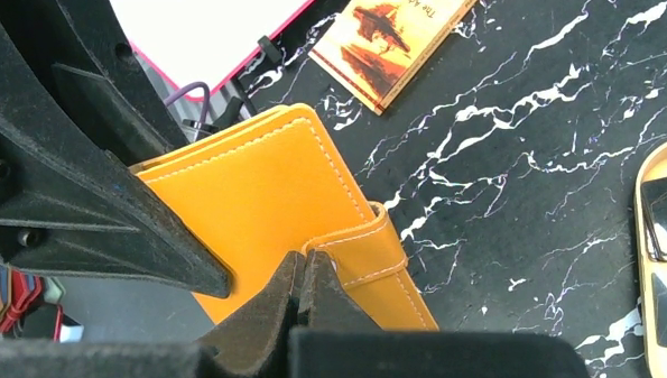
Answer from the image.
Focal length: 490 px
### The point at (593, 223) farther than the point at (494, 348) by? (Unit: cm)
The difference in camera distance, the point at (593, 223) minus the point at (494, 348), is 35.3 cm.

### Using depth, how far is the point at (317, 8) from the point at (120, 249)? (Unit: cm)
The 3D distance between the point at (317, 8) and the point at (120, 249) comes to 46.0 cm.

### how far between the point at (192, 246) and the point at (494, 348)
(Unit: cm)
The vector from the point at (192, 246) to the point at (494, 348) has a length of 13.4 cm.

### Seen from the camera, which is farther off, the point at (317, 8) or the point at (192, 246)?
Comparing how far the point at (317, 8) and the point at (192, 246) are from the camera, the farther is the point at (317, 8).

### Could you figure out which of the point at (120, 249) and the point at (407, 167) is farther away?
Out of the point at (120, 249) and the point at (407, 167), the one further from the camera is the point at (407, 167).

### Depth estimate for the point at (102, 163), please. (Unit: cm)
The camera sees the point at (102, 163) at a depth of 14.4 cm.

